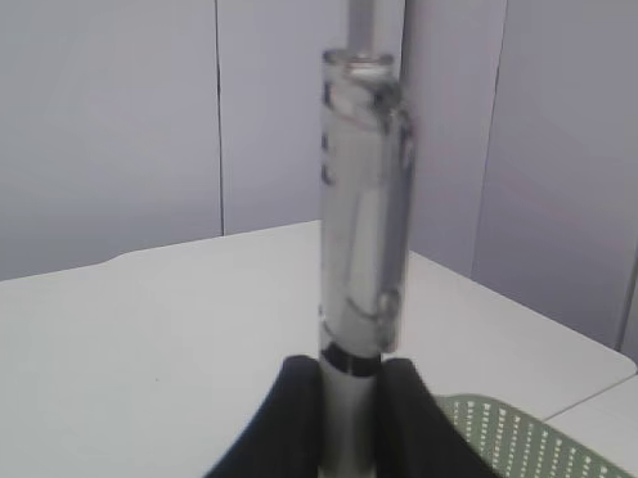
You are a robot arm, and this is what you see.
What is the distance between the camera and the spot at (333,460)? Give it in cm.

Depth: 10.8 centimetres.

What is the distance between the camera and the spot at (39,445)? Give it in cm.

Depth: 55.3 centimetres.

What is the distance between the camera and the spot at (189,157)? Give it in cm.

Depth: 109.6 centimetres.

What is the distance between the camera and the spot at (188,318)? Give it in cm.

Depth: 78.0 centimetres.

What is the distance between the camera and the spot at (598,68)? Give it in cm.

Depth: 92.0 centimetres.

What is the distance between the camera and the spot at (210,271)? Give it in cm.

Depth: 91.7 centimetres.

